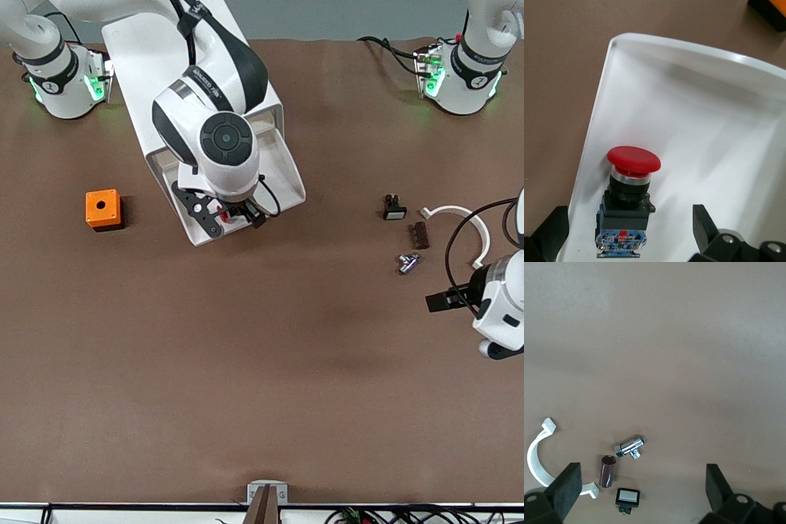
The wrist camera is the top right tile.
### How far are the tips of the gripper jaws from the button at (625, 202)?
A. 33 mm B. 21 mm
B

